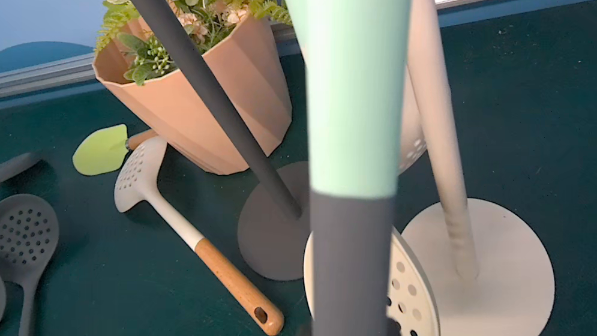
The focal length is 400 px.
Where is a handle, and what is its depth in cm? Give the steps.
Pixel: (263, 310)
Opposite edges: (196, 245), (281, 329)
Span in pixels = √((281 - 196)² + (329 - 245)²) = 120 px
True span ≈ 12.4 cm
Distance = focal length × true span / span in pixels = 400 × 12.4 / 120 = 41.3 cm
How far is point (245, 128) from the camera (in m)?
0.361
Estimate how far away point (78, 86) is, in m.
0.775
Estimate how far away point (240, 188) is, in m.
0.518
